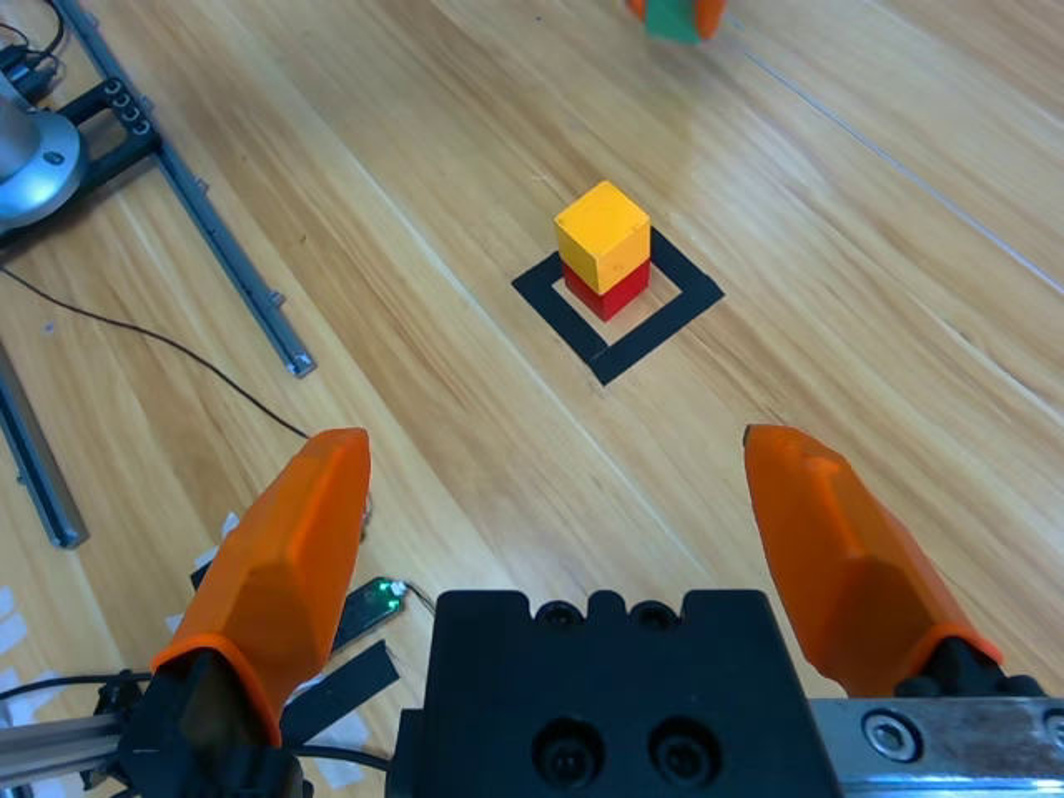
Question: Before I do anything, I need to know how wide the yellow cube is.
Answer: From the image, the width of the yellow cube is estimated at 5.2 cm.

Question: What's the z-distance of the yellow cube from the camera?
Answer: From the viewpoint of this photo, the yellow cube is 36.5 cm away.

